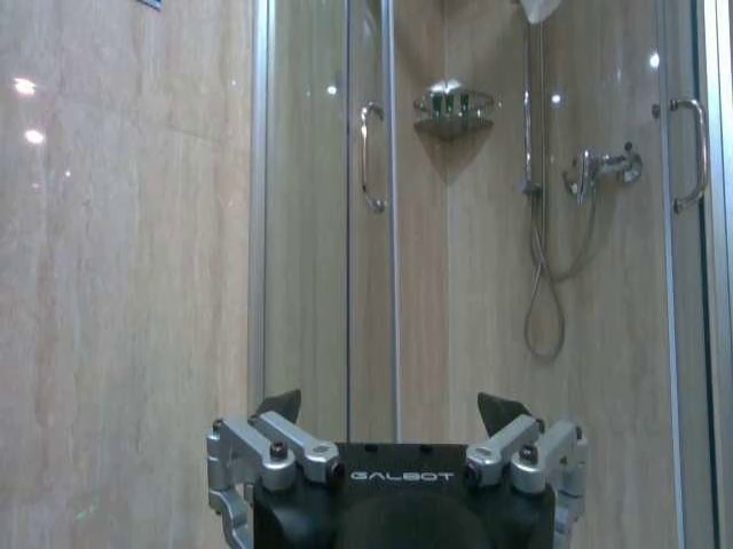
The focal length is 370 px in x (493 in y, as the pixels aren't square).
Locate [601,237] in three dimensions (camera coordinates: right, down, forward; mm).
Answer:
(694, -87, 1134)

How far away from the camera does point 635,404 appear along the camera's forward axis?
3.447 ft

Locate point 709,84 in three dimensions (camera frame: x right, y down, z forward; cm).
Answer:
(61.6, -26.3, 68.8)

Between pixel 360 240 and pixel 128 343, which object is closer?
pixel 360 240

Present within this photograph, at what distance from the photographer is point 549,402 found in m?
1.221

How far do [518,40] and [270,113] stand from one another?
0.939 meters

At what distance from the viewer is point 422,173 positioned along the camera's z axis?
4.814 feet

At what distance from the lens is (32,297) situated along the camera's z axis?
69.8 centimetres

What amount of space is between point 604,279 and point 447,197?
25.16 inches

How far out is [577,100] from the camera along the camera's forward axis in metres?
1.210

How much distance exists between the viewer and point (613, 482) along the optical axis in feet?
3.541

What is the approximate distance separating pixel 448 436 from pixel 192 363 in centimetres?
100.8

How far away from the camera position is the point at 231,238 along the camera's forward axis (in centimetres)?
95.3

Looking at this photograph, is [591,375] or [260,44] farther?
[591,375]

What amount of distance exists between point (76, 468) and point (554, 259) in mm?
1333

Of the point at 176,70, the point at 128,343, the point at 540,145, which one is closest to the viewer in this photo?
the point at 128,343

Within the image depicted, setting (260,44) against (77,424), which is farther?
(260,44)

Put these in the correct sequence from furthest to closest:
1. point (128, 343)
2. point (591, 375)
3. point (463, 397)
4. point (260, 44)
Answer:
point (463, 397) > point (591, 375) > point (260, 44) > point (128, 343)

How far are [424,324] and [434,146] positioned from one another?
21.45 inches

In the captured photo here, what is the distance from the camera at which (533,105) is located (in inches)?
51.06

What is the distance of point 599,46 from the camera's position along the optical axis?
1169mm

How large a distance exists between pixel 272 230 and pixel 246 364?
10.67 inches

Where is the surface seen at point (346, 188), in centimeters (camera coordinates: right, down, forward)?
(-5.4, -12.8, 72.6)
